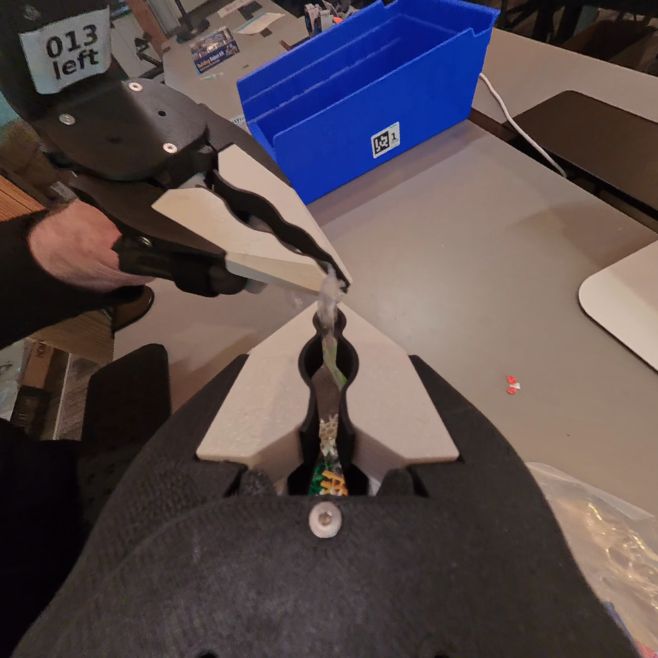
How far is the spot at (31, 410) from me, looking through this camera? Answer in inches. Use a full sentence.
The spot at (31, 410) is at a depth of 63.2 inches.
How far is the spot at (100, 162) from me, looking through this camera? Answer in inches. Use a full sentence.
The spot at (100, 162) is at a depth of 4.9 inches.
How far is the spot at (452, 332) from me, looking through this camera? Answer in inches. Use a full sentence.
The spot at (452, 332) is at a depth of 10.1 inches.
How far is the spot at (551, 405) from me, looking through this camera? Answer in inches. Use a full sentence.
The spot at (551, 405) is at a depth of 8.3 inches.
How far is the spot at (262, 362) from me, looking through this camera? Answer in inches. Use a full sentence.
The spot at (262, 362) is at a depth of 3.6 inches.
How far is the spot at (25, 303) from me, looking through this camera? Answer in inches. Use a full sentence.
The spot at (25, 303) is at a depth of 8.2 inches.
